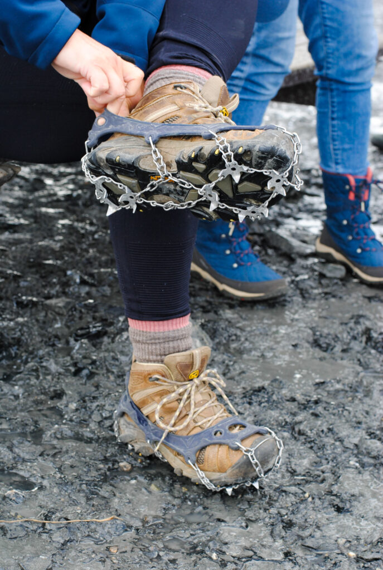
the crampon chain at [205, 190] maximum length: 23.9 centimeters
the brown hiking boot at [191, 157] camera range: 102.4 centimeters
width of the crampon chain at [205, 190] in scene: 9.3 centimeters
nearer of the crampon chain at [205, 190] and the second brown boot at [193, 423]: the crampon chain
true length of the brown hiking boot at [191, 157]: 24.0 centimeters
